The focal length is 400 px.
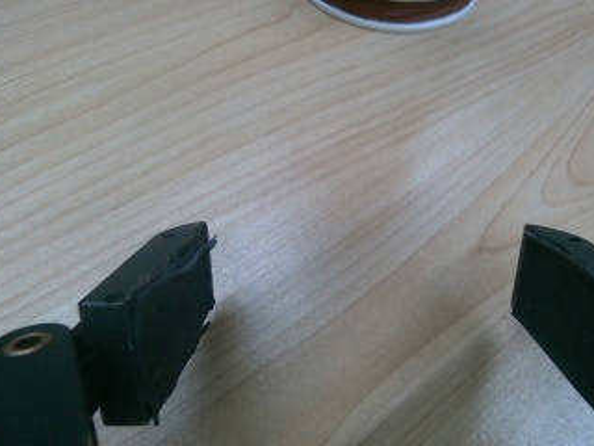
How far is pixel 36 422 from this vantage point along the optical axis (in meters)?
0.047

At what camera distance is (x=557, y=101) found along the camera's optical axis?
0.492 ft

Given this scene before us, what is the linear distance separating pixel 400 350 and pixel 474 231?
0.045 m

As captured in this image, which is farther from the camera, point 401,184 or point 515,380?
point 401,184

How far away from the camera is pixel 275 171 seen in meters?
0.132

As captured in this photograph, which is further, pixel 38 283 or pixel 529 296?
pixel 38 283

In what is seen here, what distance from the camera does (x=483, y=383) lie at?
0.098m

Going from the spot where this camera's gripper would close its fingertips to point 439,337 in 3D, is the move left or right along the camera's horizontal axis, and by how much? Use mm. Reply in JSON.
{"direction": "right", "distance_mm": 20}

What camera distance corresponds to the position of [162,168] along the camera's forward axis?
132 millimetres

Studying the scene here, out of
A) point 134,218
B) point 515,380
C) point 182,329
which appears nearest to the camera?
point 182,329

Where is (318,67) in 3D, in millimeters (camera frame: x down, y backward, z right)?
(-61, -158, 9)

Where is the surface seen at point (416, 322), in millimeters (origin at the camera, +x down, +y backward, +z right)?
(27, -106, 32)

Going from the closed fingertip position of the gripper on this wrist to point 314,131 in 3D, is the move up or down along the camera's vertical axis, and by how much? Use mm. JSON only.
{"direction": "up", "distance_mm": 39}

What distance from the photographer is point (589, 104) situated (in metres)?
0.149

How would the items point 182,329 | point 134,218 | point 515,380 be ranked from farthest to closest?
1. point 134,218
2. point 515,380
3. point 182,329

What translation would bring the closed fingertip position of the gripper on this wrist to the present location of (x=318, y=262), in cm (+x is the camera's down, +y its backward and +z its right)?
(0.5, -0.3, -1.1)

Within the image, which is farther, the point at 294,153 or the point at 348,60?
the point at 348,60

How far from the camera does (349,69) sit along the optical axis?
0.517 feet

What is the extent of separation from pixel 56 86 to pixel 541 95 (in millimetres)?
183

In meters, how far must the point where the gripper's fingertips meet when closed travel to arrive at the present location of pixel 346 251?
0.006

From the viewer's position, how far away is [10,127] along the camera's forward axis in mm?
141

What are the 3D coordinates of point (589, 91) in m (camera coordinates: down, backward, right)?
(-0.052, -0.153, 0.117)

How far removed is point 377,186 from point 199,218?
5.7 centimetres

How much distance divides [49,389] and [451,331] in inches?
3.53

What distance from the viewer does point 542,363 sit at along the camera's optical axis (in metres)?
0.100

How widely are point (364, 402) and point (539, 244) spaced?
0.054 meters

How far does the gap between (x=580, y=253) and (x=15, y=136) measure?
6.49 inches
